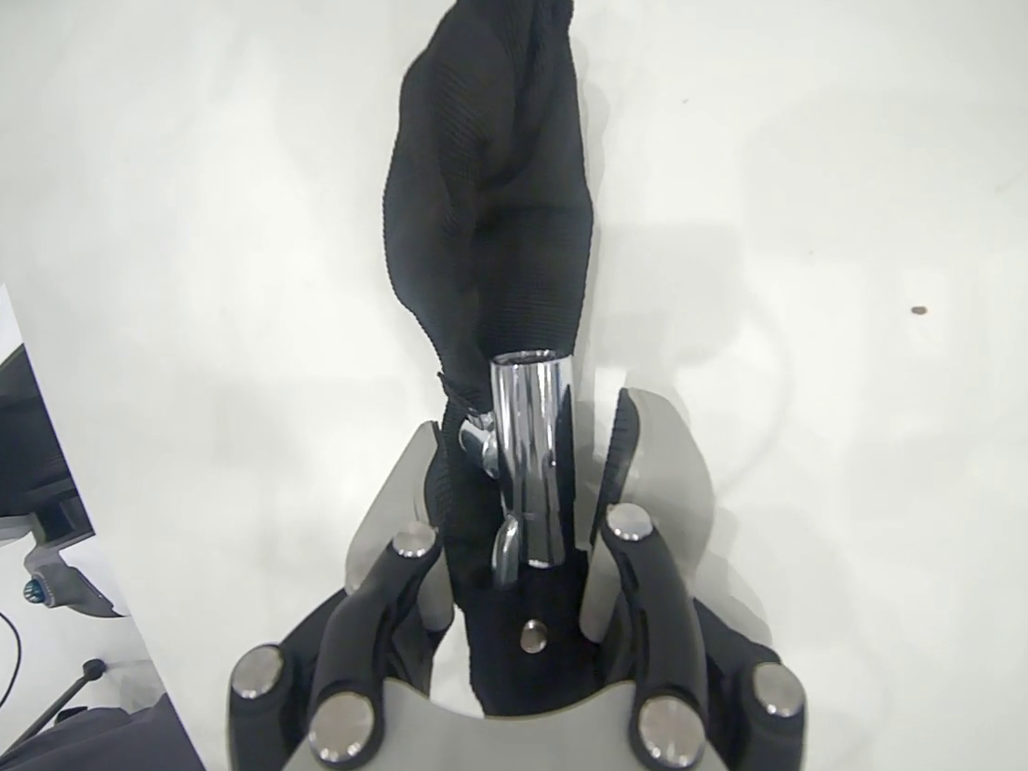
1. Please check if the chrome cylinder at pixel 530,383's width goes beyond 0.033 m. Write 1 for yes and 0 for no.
0
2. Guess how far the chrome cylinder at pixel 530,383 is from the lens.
Roughly 0.105 m.
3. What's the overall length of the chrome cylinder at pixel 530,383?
Roughly 0.052 m.
